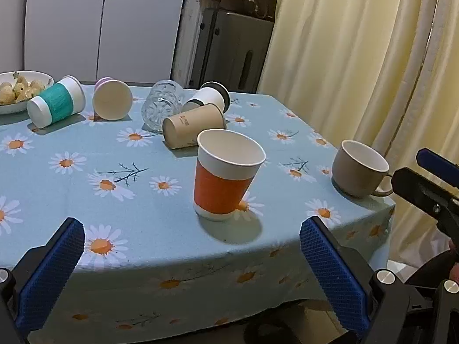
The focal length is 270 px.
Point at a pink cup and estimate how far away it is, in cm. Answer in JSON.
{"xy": [113, 99], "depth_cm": 47.4}
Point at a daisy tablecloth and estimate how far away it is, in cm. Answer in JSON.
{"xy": [53, 185], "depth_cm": 31.2}
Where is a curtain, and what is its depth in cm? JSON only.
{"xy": [390, 6], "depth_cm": 75.1}
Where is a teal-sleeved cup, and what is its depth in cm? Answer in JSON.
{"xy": [56, 107], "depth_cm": 41.1}
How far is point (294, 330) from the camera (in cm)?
55.3
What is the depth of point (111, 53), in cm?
162.6
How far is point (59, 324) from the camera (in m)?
0.26
